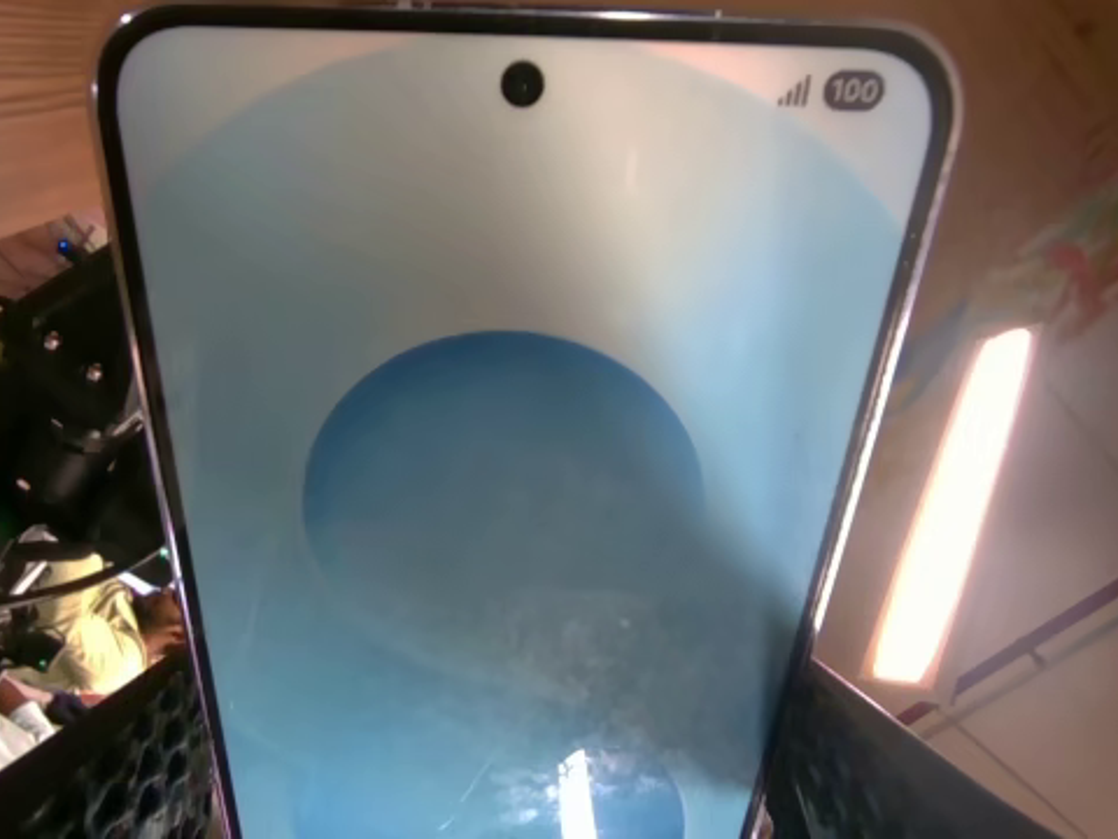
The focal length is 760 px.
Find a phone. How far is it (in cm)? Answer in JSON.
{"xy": [520, 236], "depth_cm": 6.6}
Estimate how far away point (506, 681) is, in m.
0.087
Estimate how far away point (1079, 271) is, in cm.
202.3
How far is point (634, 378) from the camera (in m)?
0.071
